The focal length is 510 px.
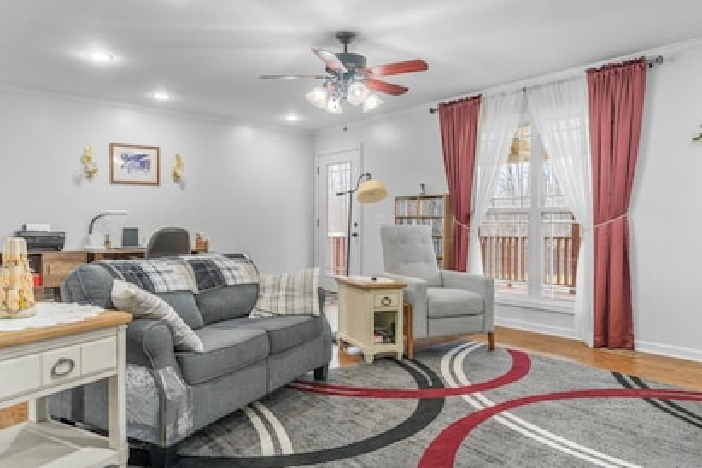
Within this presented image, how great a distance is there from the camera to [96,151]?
5.66m

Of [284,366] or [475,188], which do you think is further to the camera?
[475,188]

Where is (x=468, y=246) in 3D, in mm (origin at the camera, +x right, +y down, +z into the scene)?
(1235, 128, 5472)

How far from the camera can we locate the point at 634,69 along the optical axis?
425cm

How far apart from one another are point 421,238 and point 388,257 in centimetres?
36

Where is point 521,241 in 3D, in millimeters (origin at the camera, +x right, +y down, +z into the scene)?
(1727, 72, 5291)

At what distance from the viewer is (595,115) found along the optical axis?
14.8ft

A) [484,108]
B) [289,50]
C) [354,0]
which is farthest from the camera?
[484,108]

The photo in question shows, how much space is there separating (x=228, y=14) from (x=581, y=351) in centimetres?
380

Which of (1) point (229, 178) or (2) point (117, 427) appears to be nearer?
(2) point (117, 427)

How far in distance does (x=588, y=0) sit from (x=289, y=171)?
4.80m

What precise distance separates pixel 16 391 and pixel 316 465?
1229 millimetres

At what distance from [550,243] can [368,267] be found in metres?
2.46

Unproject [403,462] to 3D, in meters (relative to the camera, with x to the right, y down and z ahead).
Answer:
(0.23, 1.01, 2.33)

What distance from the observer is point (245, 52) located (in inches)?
161

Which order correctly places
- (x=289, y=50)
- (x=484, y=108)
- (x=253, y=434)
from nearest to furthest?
(x=253, y=434) → (x=289, y=50) → (x=484, y=108)

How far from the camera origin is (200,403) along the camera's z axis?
241 centimetres

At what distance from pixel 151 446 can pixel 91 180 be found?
4249 mm

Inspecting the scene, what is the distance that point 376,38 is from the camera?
150 inches

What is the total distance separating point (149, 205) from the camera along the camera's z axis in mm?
6092

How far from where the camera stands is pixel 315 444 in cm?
248

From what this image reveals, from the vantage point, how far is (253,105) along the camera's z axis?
19.5ft

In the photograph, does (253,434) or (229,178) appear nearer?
(253,434)
